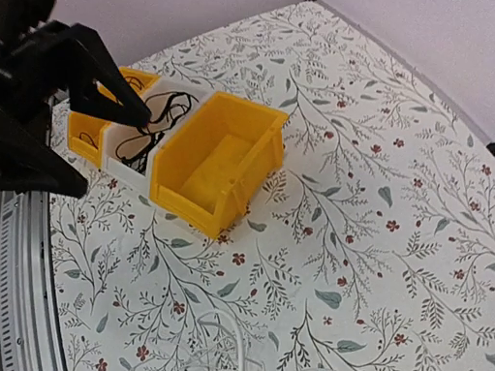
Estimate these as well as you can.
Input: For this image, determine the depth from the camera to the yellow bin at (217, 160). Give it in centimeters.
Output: 48.5 cm
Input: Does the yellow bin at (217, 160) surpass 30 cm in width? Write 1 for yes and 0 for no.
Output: 0
